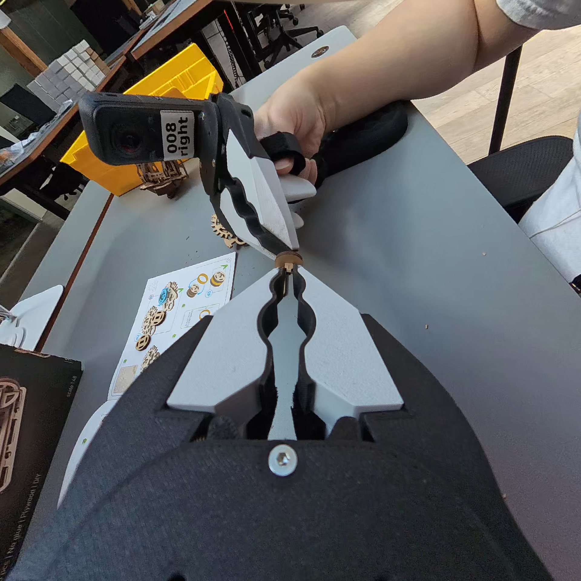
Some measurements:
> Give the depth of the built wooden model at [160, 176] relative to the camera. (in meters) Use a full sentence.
The camera sees the built wooden model at [160, 176] at a depth of 0.392 m.
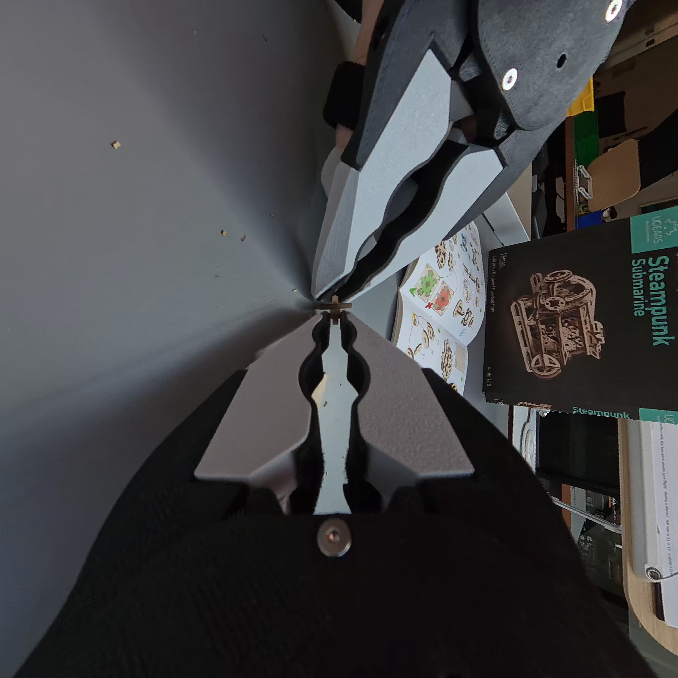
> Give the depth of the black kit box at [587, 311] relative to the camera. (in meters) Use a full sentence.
The camera sees the black kit box at [587, 311] at a depth of 0.292 m.
